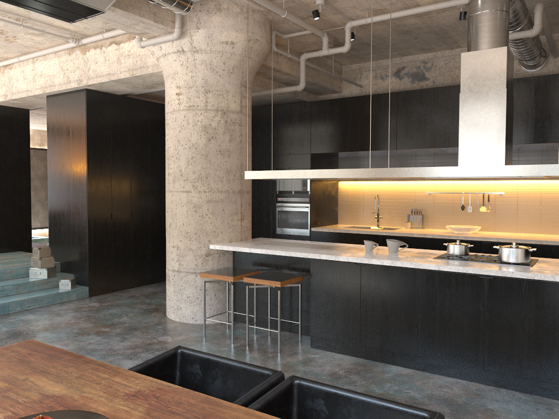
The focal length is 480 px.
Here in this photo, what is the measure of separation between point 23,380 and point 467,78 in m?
3.94

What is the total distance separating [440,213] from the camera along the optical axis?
25.6ft

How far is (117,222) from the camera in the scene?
24.4ft

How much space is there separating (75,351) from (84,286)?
2513mm

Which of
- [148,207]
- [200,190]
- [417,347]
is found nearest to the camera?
[417,347]

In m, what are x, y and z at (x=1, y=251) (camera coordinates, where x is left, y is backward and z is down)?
(4.84, -8.44, 0.73)

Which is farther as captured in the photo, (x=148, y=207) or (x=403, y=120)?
(x=148, y=207)

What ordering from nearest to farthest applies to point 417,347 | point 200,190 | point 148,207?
point 417,347 < point 200,190 < point 148,207

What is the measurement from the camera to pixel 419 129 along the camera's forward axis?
6.92 meters

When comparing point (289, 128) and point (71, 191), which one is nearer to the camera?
point (71, 191)

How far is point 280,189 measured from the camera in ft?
27.2

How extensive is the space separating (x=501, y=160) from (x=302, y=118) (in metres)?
4.33

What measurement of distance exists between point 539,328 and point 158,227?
601 cm

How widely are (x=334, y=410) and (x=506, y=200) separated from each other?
6.15 metres

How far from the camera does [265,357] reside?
458cm

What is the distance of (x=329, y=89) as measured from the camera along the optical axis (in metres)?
8.37

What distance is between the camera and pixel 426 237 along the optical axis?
273 inches

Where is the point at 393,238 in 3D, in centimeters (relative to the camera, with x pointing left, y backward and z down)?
(-169, -719, 43)

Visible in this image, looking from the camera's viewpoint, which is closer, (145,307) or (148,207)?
(145,307)

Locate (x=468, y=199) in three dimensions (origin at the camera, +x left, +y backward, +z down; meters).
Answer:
(-2.94, -7.55, -0.16)

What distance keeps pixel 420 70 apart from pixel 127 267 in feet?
18.6

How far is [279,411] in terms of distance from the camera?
209 centimetres

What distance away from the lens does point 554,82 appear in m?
5.97
